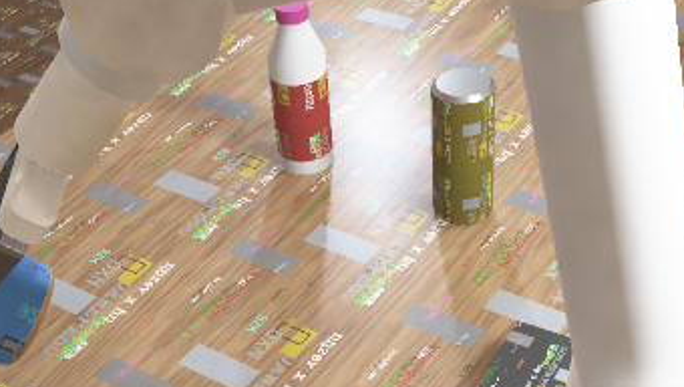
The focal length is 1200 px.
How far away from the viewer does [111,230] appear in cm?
111.0

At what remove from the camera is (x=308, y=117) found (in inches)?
44.23

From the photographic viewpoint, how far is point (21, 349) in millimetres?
772

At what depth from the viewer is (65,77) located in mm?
647

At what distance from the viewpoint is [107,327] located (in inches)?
39.50

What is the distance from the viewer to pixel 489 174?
3.477ft

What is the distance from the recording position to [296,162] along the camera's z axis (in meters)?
1.153

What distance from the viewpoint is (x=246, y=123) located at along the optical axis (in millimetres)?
1239

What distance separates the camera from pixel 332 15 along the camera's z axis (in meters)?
1.408

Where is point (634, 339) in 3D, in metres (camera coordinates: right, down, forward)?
(0.144, 0.072, 0.605)
